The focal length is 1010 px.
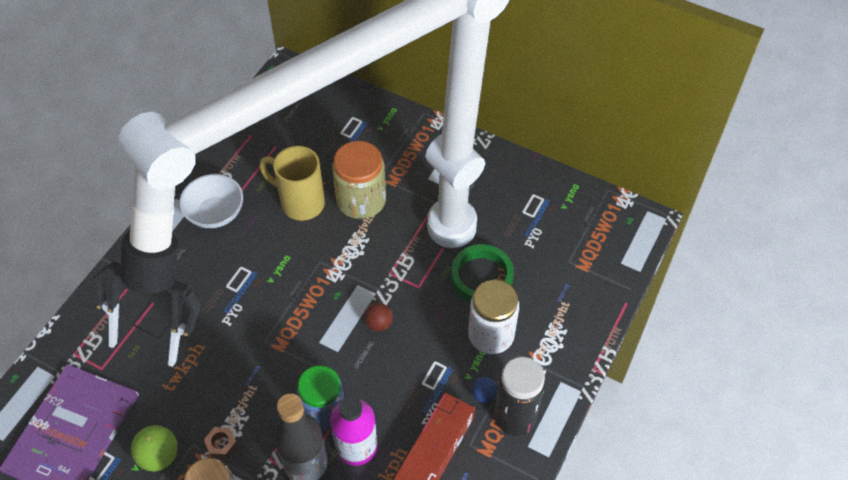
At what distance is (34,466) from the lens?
139.1 cm

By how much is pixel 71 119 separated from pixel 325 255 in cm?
127.6

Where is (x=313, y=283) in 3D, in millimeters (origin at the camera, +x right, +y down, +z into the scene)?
(-172, 68, 1563)

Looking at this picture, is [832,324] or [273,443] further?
[832,324]

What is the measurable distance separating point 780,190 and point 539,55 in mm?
1180

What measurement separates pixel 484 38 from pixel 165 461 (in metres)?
0.707

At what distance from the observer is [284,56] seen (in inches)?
71.64

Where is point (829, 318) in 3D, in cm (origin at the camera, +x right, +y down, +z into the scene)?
(91.3, 17.7, 226.6)

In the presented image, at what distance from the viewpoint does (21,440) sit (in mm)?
1411

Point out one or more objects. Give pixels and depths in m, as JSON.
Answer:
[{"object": "mug", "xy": [301, 193], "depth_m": 1.565}, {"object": "ball", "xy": [484, 390], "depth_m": 1.429}]

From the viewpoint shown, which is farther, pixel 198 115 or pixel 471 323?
pixel 471 323

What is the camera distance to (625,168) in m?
1.621

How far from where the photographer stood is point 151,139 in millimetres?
1090

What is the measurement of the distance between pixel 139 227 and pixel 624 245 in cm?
78.8

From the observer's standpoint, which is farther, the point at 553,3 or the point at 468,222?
the point at 468,222

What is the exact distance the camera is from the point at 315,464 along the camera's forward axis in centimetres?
130.9

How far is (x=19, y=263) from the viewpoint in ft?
7.673

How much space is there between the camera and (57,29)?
8.998ft
